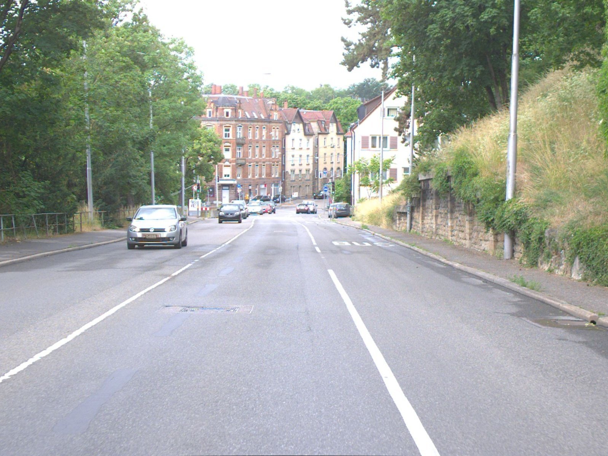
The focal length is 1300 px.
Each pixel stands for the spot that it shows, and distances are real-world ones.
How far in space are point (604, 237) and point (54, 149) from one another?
3040 centimetres

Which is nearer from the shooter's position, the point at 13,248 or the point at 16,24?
the point at 13,248

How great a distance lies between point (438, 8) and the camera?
174ft

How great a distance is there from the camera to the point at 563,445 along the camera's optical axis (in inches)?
327

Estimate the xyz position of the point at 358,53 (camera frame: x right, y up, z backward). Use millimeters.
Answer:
(3225, 10374, -77744)

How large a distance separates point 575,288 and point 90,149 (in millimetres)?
33212

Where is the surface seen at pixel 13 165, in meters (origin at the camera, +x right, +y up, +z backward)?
(-11.05, 2.38, -49.42)

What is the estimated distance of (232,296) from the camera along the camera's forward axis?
2056 cm

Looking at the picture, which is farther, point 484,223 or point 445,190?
point 445,190

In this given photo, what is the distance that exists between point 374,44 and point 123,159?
52.3ft

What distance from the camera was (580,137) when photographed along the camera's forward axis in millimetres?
36147

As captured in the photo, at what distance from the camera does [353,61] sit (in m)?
76.8

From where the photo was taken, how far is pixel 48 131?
152 feet

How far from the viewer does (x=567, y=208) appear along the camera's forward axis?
28.3 meters

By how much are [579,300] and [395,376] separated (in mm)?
9453

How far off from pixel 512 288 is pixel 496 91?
126 feet

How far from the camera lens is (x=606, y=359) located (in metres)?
13.1

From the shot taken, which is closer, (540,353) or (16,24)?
(540,353)

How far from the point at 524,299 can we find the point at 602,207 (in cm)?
581

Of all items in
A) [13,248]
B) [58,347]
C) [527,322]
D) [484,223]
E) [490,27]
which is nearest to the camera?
[58,347]

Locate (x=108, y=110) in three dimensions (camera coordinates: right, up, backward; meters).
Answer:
(-9.86, 5.89, -65.57)

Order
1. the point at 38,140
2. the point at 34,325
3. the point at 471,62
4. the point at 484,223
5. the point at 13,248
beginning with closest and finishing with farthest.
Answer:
the point at 34,325, the point at 13,248, the point at 484,223, the point at 38,140, the point at 471,62

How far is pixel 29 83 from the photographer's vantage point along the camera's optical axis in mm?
44535
